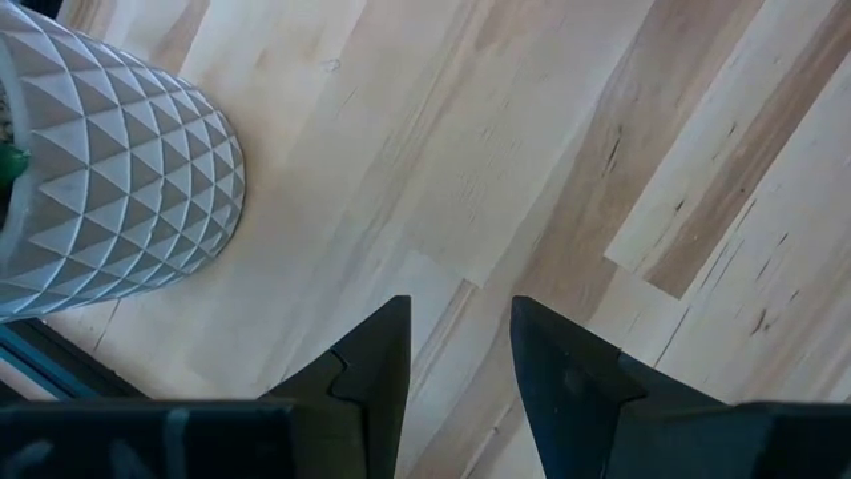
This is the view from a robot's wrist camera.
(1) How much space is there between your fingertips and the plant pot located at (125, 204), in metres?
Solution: 0.149 metres
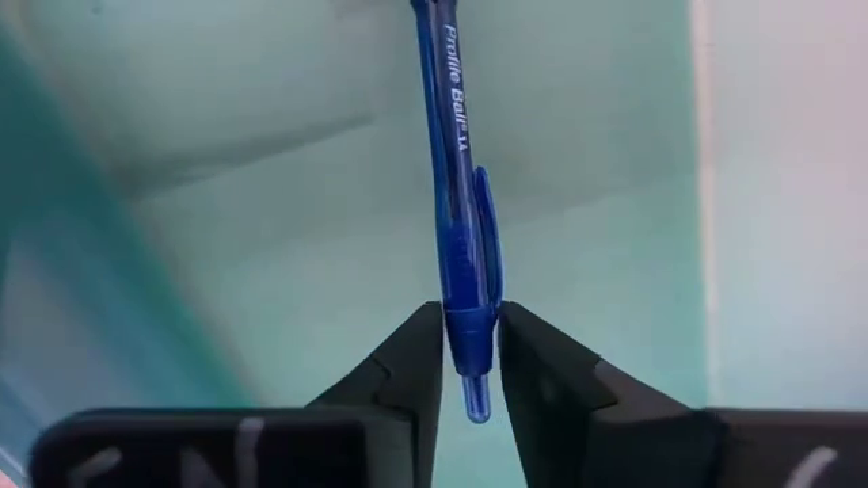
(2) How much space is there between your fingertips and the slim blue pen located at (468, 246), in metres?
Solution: 0.023 metres
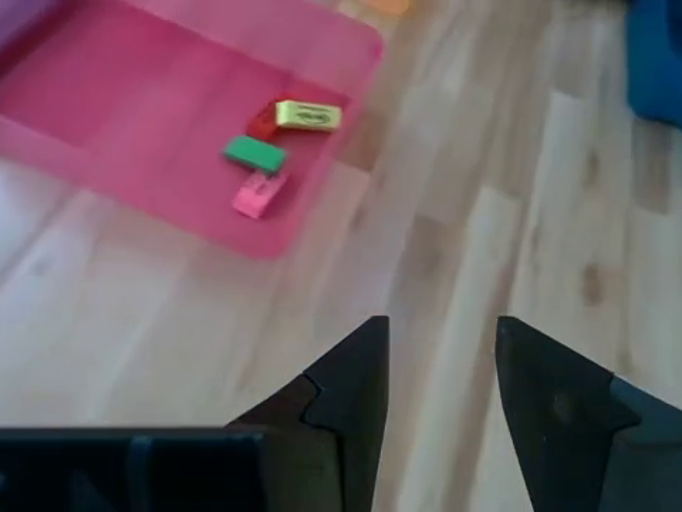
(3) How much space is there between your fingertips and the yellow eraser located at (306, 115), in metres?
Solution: 0.308 metres
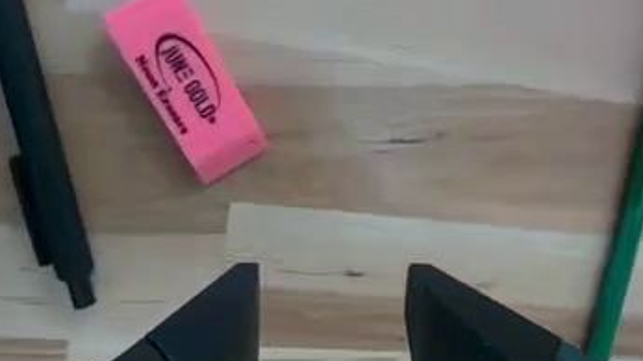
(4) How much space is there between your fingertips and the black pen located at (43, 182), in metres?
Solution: 0.086 metres
